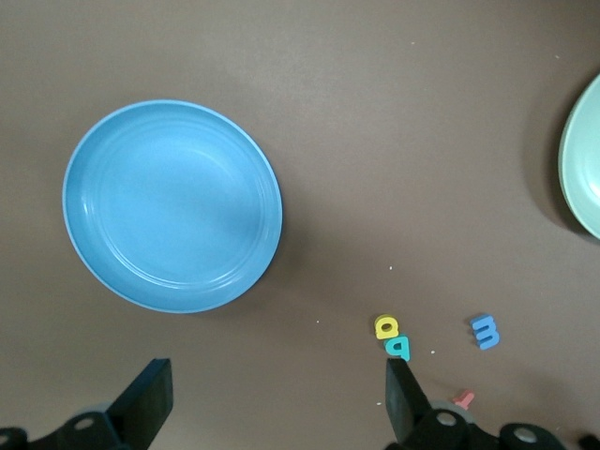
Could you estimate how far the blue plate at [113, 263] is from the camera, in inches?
Estimated at 13.8 in.
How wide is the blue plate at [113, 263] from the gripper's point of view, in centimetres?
19.6 cm or so.
